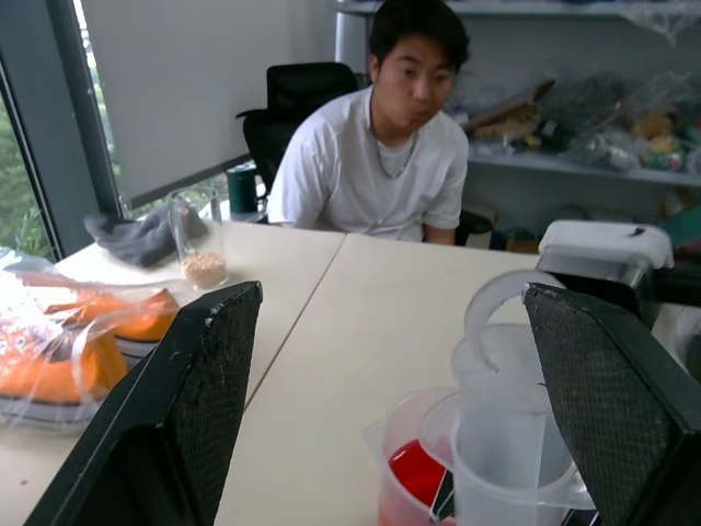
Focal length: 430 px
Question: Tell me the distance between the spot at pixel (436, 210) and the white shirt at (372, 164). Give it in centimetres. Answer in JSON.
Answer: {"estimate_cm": 18.6}

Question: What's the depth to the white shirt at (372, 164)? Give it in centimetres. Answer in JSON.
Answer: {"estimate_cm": 94.4}

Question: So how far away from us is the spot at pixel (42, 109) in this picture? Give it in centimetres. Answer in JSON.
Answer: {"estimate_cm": 90.8}

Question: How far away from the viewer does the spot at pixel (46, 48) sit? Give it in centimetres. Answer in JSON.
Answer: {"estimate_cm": 86.3}

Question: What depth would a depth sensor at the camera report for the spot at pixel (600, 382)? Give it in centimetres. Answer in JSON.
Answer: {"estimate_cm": 7.2}

